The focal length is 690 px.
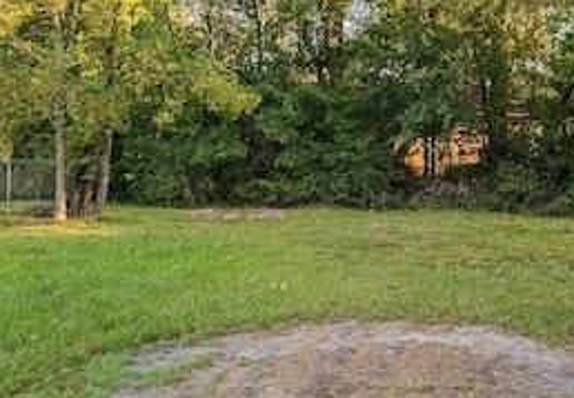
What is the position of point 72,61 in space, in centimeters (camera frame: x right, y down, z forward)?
(-341, -226, 1145)

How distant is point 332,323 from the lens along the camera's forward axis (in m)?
5.01

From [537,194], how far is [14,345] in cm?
1183

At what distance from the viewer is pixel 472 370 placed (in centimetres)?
382

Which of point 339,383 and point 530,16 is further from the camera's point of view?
point 530,16

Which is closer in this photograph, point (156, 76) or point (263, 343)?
point (263, 343)

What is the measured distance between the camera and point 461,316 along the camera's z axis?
16.6 feet

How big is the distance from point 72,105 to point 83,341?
771cm

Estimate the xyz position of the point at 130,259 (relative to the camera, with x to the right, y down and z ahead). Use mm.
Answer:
(-1686, 641, 7891)

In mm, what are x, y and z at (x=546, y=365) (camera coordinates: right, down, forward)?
(1512, 966, 3905)

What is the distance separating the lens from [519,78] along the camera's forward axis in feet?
47.3

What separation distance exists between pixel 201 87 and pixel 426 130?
5.57m

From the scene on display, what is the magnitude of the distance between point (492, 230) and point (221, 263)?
5.02 m

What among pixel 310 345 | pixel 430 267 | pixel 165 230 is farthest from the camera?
pixel 165 230

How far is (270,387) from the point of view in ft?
12.1

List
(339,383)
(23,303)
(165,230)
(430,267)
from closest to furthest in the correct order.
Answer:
(339,383) < (23,303) < (430,267) < (165,230)

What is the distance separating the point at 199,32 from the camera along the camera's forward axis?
49.8 feet

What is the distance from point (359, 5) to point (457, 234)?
7.67 meters

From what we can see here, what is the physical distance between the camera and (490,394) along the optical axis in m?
3.43

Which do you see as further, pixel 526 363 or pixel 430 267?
pixel 430 267

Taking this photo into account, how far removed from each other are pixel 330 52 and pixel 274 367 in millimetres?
13177

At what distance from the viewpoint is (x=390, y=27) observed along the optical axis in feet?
48.9

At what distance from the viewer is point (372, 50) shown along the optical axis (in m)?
14.9
